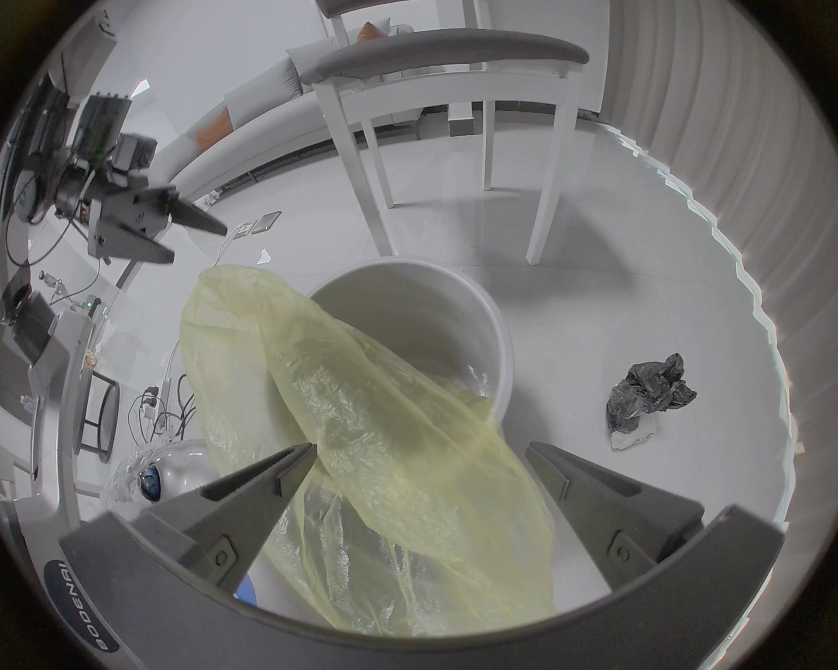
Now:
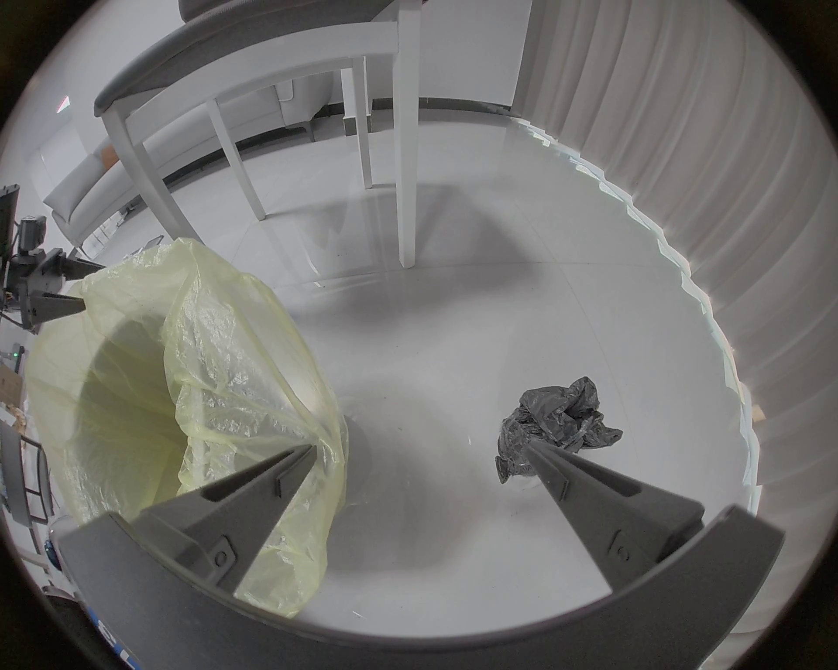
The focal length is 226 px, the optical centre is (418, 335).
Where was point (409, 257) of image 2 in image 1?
[536, 256]
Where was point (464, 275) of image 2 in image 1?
[577, 276]
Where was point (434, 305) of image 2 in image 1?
[555, 297]
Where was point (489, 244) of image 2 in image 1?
[595, 253]
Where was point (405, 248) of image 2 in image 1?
[535, 249]
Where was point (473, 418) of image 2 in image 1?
[583, 390]
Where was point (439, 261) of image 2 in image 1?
[557, 262]
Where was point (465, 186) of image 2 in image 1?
[571, 197]
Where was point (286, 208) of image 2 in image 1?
[412, 200]
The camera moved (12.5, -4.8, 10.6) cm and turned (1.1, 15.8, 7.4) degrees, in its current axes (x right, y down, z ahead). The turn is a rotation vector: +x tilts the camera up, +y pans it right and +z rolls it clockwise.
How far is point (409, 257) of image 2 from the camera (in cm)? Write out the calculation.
Match in image 1: (536, 256)
Lens distortion: too large to triangulate
Depth by eye: about 42.5 cm
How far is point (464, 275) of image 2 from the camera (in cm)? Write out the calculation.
Match in image 1: (577, 276)
Lens distortion: too large to triangulate
Depth by eye: about 44.1 cm
